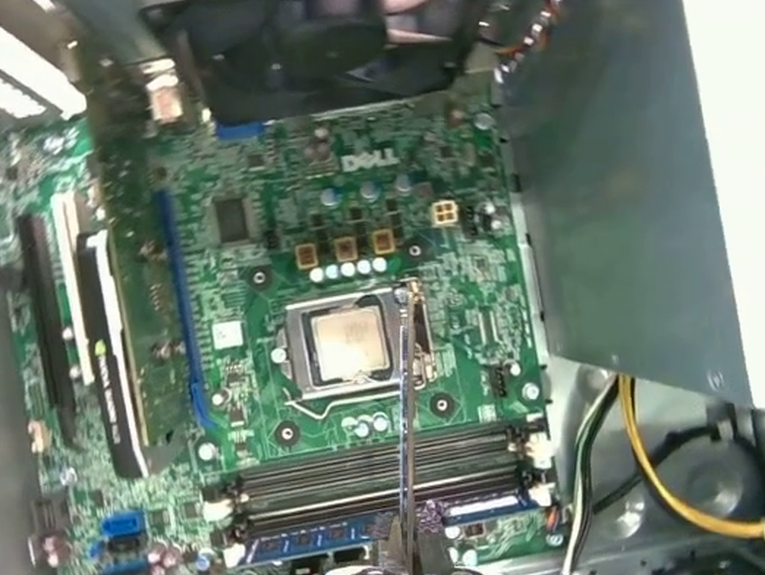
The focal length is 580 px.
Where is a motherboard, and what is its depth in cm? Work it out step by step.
Position in the image: (213, 285)
Edge pixels: (19, 372), (526, 304)
Span in pixels = √((526 - 19)² + (372 - 304)²) = 512 px
Real span ≈ 24.4 cm
Depth = focal length · real span / span in pixels = 580 · 24.4 / 512 = 27.6 cm
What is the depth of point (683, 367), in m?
0.17
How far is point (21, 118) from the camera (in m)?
0.26
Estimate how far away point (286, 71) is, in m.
0.19
